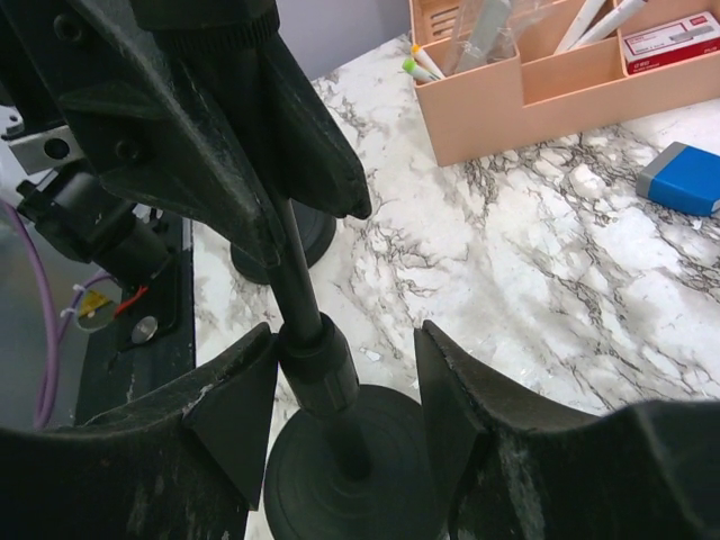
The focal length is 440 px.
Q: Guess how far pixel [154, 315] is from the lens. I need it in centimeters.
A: 43.7
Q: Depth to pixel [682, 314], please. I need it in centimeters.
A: 27.1
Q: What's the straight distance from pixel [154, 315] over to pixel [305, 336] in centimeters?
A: 35.7
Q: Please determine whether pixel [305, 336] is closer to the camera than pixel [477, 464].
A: Nope.
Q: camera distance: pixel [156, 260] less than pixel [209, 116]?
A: Nope.
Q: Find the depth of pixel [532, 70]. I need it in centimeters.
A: 36.9
